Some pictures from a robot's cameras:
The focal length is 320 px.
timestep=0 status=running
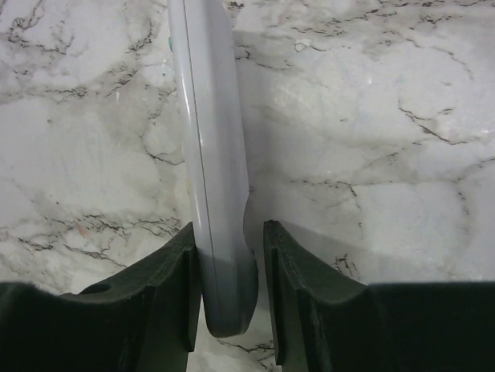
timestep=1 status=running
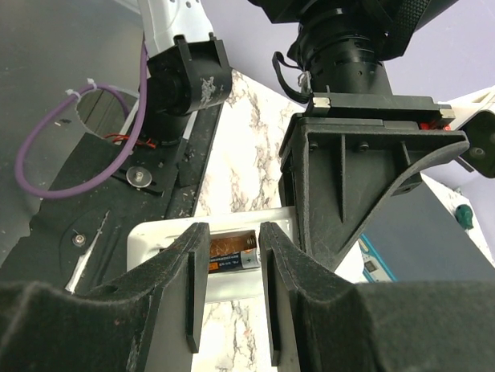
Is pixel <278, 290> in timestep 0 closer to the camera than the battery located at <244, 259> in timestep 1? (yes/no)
yes

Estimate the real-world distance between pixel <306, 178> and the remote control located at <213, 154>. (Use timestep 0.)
around 5.4 cm

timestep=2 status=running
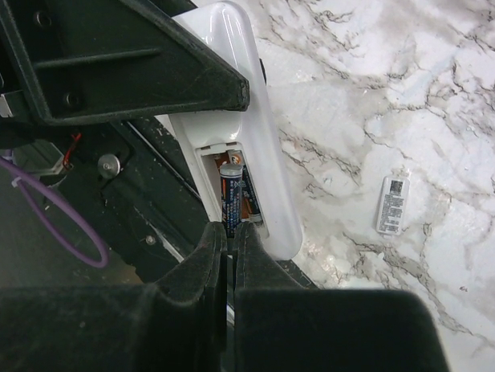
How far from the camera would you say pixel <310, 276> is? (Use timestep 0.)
around 8.2 cm

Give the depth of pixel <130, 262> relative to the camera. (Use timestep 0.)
around 18.2 cm

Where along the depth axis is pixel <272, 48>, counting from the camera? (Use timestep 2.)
around 32.5 cm

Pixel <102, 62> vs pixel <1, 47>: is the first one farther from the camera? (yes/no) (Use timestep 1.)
yes

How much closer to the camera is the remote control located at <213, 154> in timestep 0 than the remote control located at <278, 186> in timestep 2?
4.6 cm

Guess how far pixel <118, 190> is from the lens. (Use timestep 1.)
around 36.5 cm

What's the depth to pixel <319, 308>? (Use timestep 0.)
around 4.7 cm

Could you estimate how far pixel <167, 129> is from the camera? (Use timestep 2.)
around 35.9 cm

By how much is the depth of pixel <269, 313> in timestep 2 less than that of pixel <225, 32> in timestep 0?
8.6 cm

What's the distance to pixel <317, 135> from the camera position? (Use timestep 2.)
around 32.4 cm

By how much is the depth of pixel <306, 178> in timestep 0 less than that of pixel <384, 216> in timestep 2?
16.7 cm

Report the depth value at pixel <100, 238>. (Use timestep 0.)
around 18.7 cm

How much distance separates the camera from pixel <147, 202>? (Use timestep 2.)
around 37.3 cm

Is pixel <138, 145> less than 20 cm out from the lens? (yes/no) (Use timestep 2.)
no

